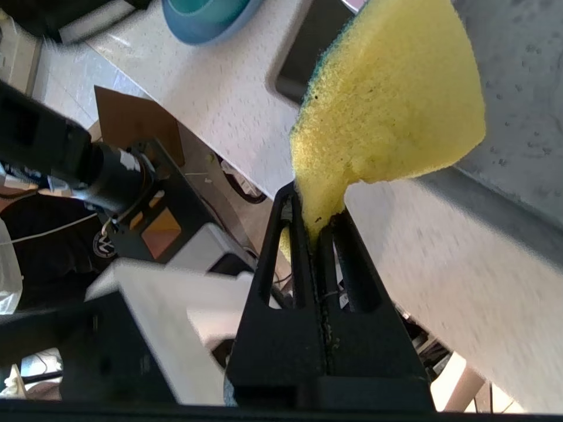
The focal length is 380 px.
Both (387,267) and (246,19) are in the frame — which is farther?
(246,19)

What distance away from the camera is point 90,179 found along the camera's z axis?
490mm

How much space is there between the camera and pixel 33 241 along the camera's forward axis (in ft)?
3.542

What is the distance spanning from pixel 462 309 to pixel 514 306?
0.118 ft

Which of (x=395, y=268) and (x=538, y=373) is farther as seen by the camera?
(x=395, y=268)

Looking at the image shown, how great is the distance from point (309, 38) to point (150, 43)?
266 millimetres

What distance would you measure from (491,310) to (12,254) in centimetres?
119.0

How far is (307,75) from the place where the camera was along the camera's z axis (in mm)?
462

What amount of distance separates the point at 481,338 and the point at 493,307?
2.6 centimetres

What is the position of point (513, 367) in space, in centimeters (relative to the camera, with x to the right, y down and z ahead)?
(17.0, 11.5, 27.9)

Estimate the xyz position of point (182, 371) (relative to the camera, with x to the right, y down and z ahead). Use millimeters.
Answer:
(-57, 91, 213)

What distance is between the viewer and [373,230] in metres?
0.348

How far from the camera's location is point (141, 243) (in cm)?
55.2

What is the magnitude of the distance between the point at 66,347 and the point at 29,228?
1.067 metres

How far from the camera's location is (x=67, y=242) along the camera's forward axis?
3.792 feet

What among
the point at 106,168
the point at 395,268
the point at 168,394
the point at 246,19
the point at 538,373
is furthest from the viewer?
the point at 106,168

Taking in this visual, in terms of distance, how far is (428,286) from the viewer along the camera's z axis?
319mm

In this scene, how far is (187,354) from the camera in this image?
0.230m

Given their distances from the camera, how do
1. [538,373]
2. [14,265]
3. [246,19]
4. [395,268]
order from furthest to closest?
1. [14,265]
2. [246,19]
3. [395,268]
4. [538,373]

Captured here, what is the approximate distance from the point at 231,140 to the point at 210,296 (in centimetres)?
20.6

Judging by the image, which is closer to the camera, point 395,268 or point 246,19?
point 395,268

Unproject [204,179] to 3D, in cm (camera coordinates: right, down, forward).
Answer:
(-37.5, -15.3, 181.5)

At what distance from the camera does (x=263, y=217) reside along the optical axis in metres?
1.601
